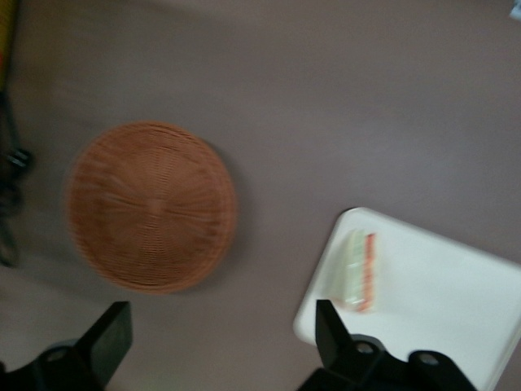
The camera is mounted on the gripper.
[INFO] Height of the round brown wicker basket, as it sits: 0.056m
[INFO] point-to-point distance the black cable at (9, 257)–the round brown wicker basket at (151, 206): 0.309m
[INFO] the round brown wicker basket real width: 0.291m
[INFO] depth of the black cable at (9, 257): 0.611m
